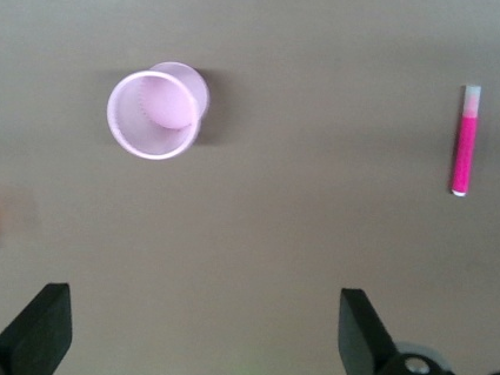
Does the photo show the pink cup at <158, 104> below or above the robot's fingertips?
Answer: In the photo, the pink cup at <158, 104> is above the robot's fingertips.
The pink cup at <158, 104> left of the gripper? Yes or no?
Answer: yes
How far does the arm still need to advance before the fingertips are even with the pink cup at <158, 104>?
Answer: Close to 38 cm.
